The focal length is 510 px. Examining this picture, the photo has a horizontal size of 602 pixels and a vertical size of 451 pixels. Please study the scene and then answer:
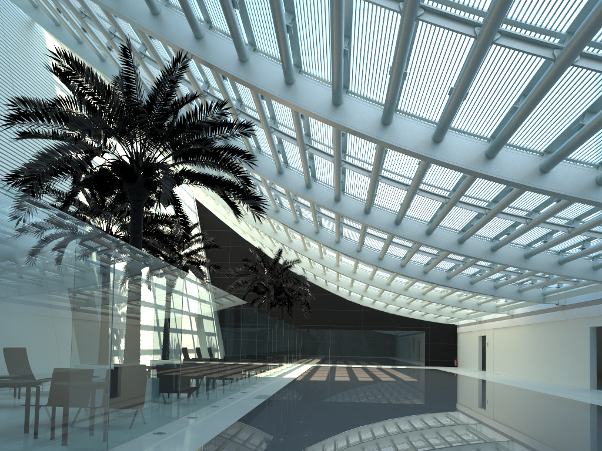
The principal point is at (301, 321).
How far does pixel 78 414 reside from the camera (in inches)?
220

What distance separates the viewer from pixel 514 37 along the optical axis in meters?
6.10

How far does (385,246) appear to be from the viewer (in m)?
18.5

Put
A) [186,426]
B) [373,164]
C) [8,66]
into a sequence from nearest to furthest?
[186,426] → [373,164] → [8,66]

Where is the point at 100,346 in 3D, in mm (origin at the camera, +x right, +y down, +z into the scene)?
(-2375, 301, 6064)

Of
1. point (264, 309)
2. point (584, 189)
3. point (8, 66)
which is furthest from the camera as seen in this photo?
point (264, 309)

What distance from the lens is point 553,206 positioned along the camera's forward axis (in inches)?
415

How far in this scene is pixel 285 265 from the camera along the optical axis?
28.5 m

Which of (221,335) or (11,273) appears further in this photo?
(221,335)

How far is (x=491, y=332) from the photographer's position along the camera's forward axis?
99.9 ft

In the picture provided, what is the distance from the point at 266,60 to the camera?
9338mm

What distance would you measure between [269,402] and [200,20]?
8192 millimetres

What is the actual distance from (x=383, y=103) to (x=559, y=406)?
8.82 m

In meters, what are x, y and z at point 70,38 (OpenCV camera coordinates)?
(-7.24, -8.90, 16.13)

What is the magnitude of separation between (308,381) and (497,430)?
1155 centimetres

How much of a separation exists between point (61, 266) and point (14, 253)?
0.75 m

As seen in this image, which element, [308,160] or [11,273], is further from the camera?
[308,160]

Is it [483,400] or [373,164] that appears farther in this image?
[483,400]

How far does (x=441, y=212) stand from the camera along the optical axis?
1279cm

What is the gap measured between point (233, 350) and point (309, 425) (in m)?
5.34

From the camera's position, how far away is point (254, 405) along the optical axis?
11.7 metres

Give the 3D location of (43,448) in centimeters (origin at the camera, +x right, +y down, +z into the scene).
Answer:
(-248, 123, 492)

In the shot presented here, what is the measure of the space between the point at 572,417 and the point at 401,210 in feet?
21.3
